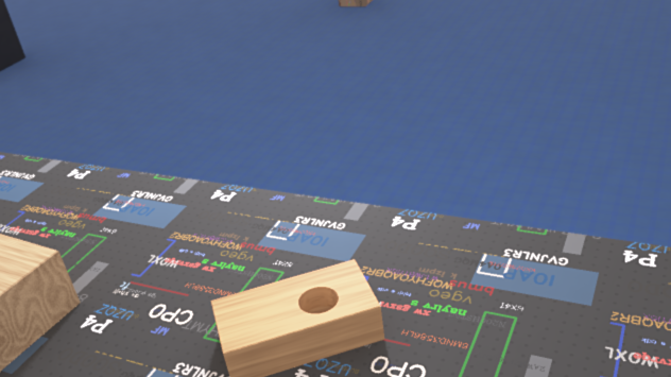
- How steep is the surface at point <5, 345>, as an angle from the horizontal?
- Roughly 90°.
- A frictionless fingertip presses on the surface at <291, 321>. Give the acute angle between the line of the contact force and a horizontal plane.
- Roughly 90°.
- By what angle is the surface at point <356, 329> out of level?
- Roughly 90°.
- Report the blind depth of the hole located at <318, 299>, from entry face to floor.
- Roughly 1.6cm.
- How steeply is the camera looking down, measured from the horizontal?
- Roughly 32°.
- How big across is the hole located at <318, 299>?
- Roughly 2.5cm.
